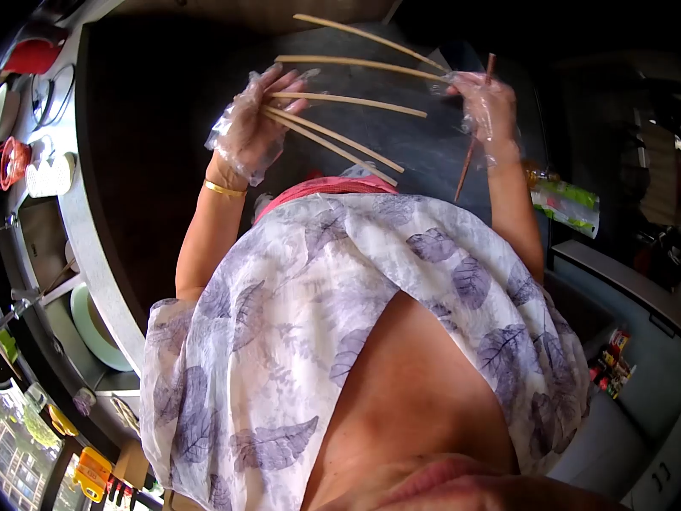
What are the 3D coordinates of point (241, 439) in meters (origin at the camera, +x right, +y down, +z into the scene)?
(-0.056, 0.101, 0.112)

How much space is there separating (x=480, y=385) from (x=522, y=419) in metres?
0.048

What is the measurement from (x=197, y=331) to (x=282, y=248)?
9.6 centimetres

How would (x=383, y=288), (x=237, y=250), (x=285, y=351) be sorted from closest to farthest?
(x=285, y=351) → (x=383, y=288) → (x=237, y=250)

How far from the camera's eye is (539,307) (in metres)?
0.176

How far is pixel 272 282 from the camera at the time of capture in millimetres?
180

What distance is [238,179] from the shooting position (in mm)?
301

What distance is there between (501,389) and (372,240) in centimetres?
14.1

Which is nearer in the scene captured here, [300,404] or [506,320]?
[300,404]

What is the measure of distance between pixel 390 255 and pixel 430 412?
0.110 meters

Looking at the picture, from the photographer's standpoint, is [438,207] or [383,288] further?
[438,207]

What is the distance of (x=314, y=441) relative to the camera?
4.14 inches

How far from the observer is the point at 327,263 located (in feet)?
0.608

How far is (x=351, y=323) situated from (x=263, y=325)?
54 millimetres

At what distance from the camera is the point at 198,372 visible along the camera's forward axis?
155 millimetres

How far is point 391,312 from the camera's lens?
0.527 ft

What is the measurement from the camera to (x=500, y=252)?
0.211 meters

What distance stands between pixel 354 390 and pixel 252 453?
0.071 m

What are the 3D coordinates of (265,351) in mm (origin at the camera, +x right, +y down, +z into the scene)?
(-44, 56, 142)

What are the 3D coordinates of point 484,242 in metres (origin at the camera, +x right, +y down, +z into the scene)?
(0.133, -0.014, 0.219)

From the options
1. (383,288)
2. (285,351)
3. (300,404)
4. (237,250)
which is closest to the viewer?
(300,404)

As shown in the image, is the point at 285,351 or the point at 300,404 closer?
the point at 300,404

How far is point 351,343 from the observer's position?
0.461 ft
